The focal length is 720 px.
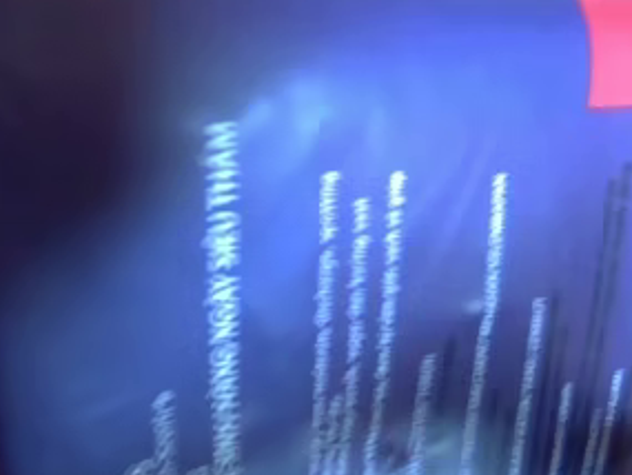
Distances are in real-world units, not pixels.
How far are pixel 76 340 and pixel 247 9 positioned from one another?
1.32 inches

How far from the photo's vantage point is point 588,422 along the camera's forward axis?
0.090 m

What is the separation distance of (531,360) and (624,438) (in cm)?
2.2

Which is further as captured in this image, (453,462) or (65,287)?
(453,462)

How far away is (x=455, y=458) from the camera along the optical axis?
0.085 m

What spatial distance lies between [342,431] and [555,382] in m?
0.027

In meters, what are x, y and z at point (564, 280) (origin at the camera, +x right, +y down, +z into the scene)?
(0.028, 0.005, 0.081)

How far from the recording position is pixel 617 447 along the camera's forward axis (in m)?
0.093

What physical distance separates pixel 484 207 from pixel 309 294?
2.0 centimetres

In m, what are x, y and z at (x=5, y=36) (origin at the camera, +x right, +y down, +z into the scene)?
(-0.025, -0.016, 0.059)

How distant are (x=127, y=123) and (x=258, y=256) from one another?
1.7 centimetres

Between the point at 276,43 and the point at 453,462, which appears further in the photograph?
the point at 453,462

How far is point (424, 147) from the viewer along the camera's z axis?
70 millimetres

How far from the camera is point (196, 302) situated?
6.8 cm

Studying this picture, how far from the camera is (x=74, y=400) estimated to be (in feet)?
0.221

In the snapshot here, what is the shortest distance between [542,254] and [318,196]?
0.028m

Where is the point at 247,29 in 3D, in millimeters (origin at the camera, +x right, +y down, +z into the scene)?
(-6, -18, 63)

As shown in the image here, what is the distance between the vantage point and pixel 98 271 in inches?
2.52

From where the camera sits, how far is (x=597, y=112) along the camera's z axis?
0.247ft

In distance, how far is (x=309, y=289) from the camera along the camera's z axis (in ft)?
0.233
